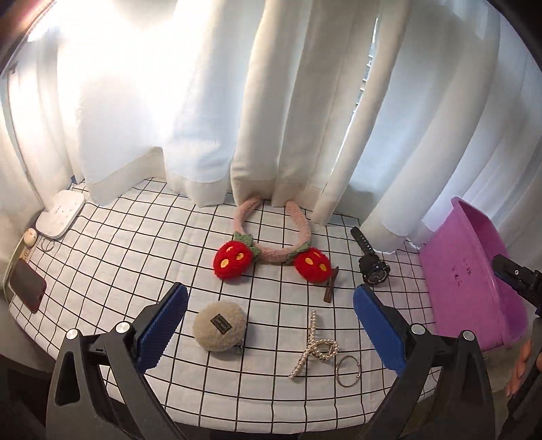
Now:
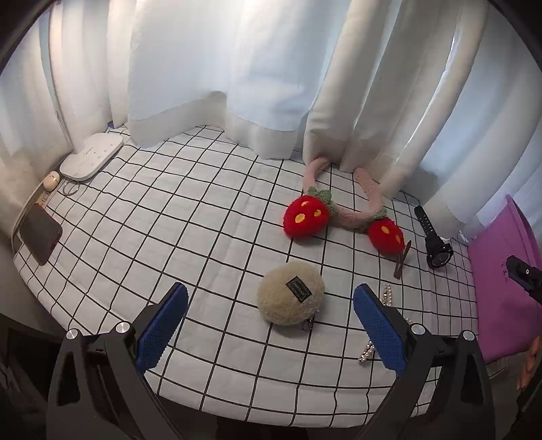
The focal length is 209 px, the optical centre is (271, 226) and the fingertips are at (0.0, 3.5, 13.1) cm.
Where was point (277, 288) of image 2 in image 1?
[204, 324]
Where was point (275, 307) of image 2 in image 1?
[205, 338]
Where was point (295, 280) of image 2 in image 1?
[217, 317]
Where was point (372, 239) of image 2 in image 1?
[299, 270]
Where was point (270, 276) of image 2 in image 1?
[200, 314]
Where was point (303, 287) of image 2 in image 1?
[224, 322]
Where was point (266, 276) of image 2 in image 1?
[200, 313]
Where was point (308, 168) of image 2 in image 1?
[237, 212]
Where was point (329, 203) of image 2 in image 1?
[252, 245]
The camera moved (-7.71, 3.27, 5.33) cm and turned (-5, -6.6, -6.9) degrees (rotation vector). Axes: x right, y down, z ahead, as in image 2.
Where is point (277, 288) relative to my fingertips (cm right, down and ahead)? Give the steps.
In image 1: (204, 324)
Lens distortion: too large to triangulate
Depth ≈ 20.4 cm
Right of the camera ≈ 0.6 cm
Down from the camera ≈ 6.3 cm
Offset = (right, down, depth) - fingertips = (0.6, 6.3, 20.4) - (0.0, 3.5, 13.1) = (0.6, 2.8, 7.3) cm
Would closing now pinch that exact spot? no
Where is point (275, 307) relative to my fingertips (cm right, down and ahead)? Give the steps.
In image 1: (205, 338)
Lens distortion: too large to triangulate
Depth ≈ 19.6 cm
Right of the camera ≈ 0.4 cm
Down from the camera ≈ 8.0 cm
Offset = (right, down, depth) - fingertips = (0.4, 8.0, 19.6) - (0.0, 3.5, 13.1) = (0.4, 4.5, 6.5) cm
Would closing now pinch that exact spot? no
